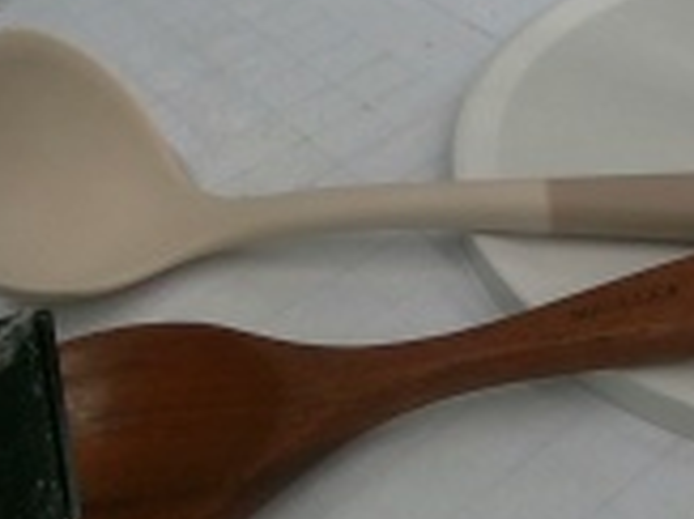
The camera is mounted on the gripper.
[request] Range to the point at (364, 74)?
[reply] The point at (364, 74) sits about 0.324m away.
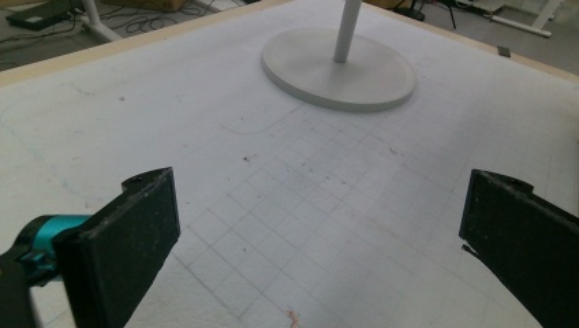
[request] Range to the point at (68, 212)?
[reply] The point at (68, 212) sits about 0.210m away.
